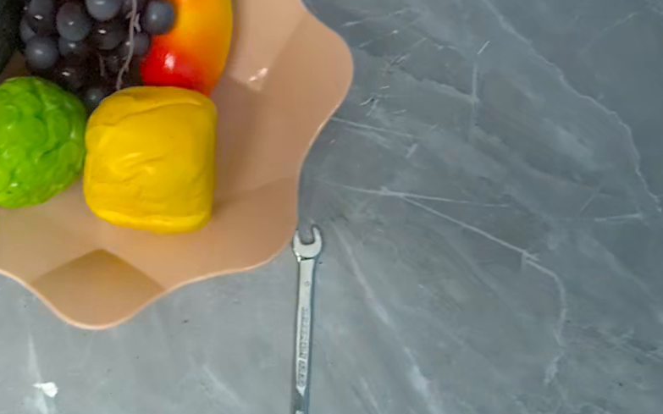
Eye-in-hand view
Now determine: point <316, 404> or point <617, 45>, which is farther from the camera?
point <617, 45>
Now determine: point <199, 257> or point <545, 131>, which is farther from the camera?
point <545, 131>
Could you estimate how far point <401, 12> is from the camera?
41.1 centimetres
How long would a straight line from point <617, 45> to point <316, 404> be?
29.7 centimetres
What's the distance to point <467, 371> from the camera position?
39.1 centimetres
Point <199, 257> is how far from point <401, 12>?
21.6 centimetres
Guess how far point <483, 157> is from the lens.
41.4 centimetres
